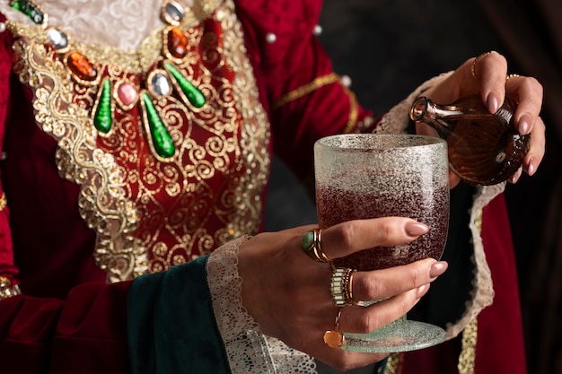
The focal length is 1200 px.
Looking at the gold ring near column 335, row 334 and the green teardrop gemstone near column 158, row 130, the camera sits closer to the gold ring.
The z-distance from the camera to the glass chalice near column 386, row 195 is 0.770 meters.
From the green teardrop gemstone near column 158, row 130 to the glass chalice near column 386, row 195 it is 0.340 meters.
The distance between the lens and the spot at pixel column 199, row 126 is 1.088 meters.
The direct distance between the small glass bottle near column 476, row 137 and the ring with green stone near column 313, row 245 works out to 0.170 meters.
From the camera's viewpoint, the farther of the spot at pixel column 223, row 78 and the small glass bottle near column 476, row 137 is the spot at pixel column 223, row 78.
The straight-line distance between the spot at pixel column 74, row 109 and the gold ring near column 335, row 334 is 0.347 meters.
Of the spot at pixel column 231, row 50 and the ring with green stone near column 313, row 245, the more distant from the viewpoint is the spot at pixel column 231, row 50.
